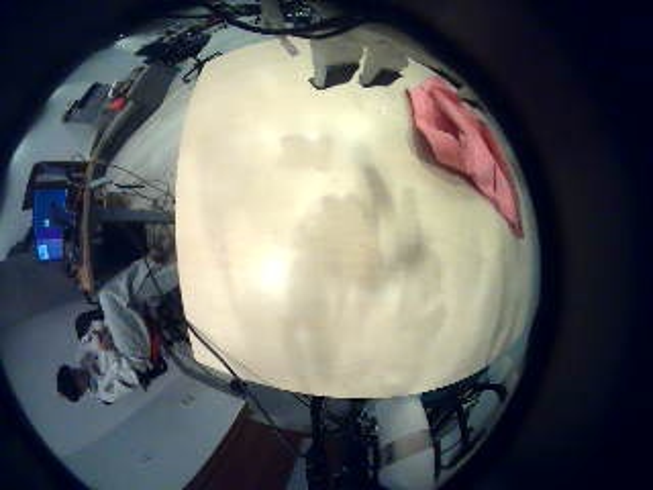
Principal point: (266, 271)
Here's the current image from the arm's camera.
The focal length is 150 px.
* **distance to pixel column 205, row 401 minus distance to pixel column 349, row 158:** 101.7 cm
* **distance to pixel column 213, row 364 minus distance to pixel column 223, row 315:** 3.6 cm
* **real distance pixel column 213, row 364 to pixel column 211, row 215:** 27.5 cm
* **pixel column 317, row 327 ↔ pixel column 223, row 315 distance:** 14.1 cm
